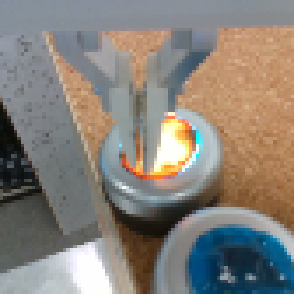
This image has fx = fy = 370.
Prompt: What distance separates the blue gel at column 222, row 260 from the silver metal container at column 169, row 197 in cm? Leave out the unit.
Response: 4.2

